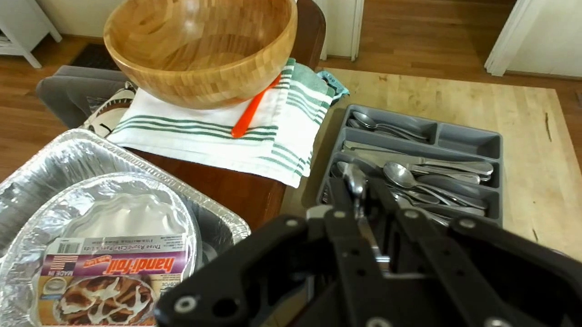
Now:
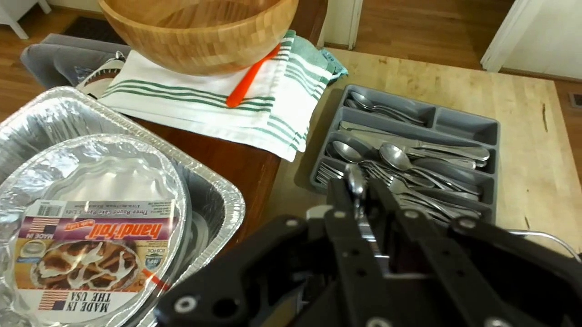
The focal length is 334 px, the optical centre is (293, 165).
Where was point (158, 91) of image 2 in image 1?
[166, 125]
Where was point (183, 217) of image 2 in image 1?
[194, 249]
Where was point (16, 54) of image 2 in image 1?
[31, 84]
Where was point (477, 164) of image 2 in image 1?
[481, 178]
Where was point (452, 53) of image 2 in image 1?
[455, 59]
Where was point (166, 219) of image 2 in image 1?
[178, 252]
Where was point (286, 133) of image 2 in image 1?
[290, 160]
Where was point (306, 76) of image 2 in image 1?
[307, 102]
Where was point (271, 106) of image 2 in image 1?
[274, 135]
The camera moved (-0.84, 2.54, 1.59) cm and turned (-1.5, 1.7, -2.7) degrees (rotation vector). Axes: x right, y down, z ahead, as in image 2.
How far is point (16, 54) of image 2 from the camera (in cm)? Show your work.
In image 1: (31, 84)
Lens distortion: small
With the camera's turn undone = (31, 84) rotated by (1.5, -1.7, 2.7) degrees = (17, 60)
Parallax in y = 60 - 54 = 6 px, too small to triangulate
Depth ~ 212.8 cm
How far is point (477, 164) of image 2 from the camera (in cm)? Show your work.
In image 1: (481, 178)
Lens distortion: small
With the camera's turn undone = (481, 178) rotated by (1.5, -1.7, 2.7) degrees = (467, 178)
Parallax in y = 178 - 164 = 14 px
Pixels from centre = 178 - 165 = 13 px
Depth = (focal length * move down - pixels from centre * move ahead) / parallax = (334 * 2.54 - 13 * 1.59) / 14 = (848.36 - 20.67) / 14 = 827.69 / 14 = 59.1 cm
